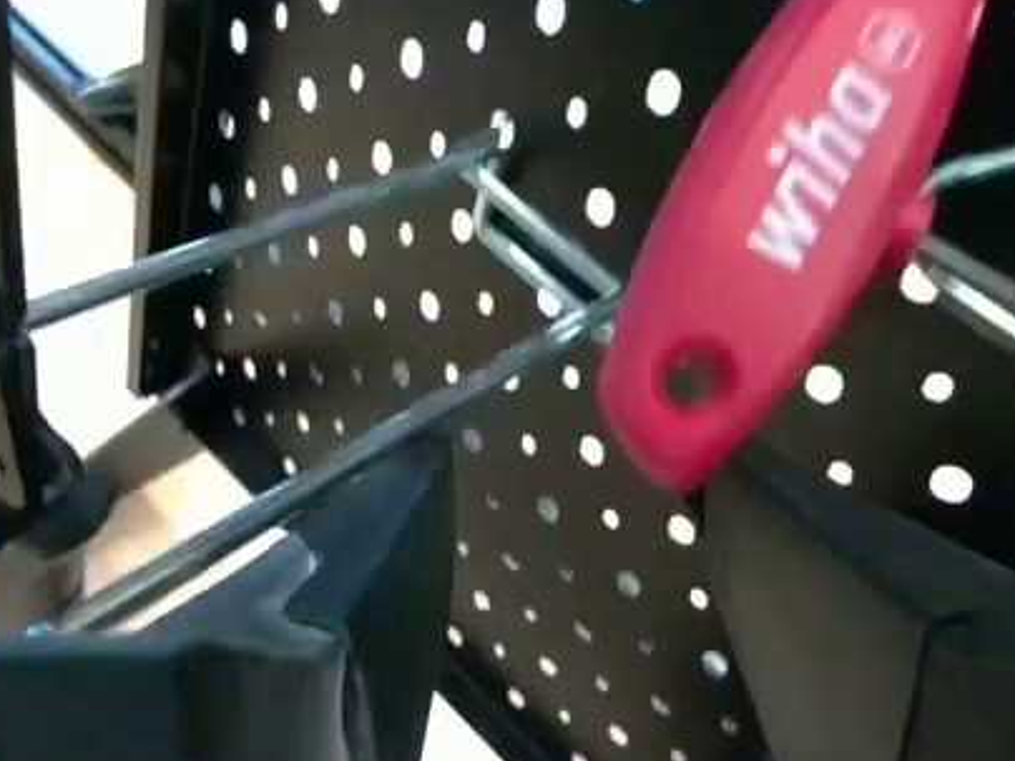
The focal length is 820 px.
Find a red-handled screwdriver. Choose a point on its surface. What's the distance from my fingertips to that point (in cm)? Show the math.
Where the fingertips would meet: pixel (583, 459), depth ≈ 10.9 cm
Red-handled screwdriver: pixel (790, 194), depth ≈ 8.1 cm
Ahead = object depth − fingertip depth = 8.1 − 10.9 = -2.8 cm
Right of the fingertips ≈ 1.8 cm
Down from the fingertips ≈ -3.1 cm
Distance = √(ahead² + right² + down²) = √((-2.8)² + 1.8² + (-3.1)²) = 4.5 cm
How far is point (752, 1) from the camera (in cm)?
12.2
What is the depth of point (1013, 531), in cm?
12.5
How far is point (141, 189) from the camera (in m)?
0.232
